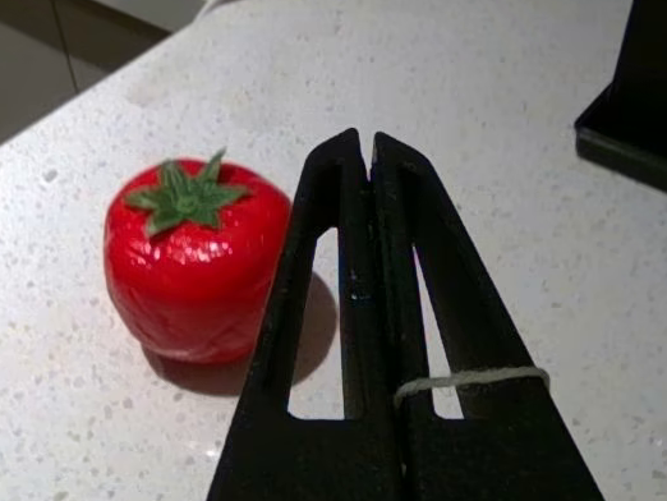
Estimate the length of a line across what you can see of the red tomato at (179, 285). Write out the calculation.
Real span ≈ 7.5 cm
Edge pixels: (160, 356), (214, 157)
Apparent span = √((214 - 160)² + (356 - 157)²) = 206 px
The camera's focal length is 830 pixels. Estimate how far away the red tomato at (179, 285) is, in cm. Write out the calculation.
Distance = focal length · real span / apparent span = 830 · 7.5 / 206 = 30.2 cm
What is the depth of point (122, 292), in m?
0.29
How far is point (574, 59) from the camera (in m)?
0.46
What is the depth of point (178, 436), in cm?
30.0
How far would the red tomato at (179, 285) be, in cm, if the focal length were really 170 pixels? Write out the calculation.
Distance = focal length · real span / apparent span = 170 · 7.5 / 206 = 6.2 cm
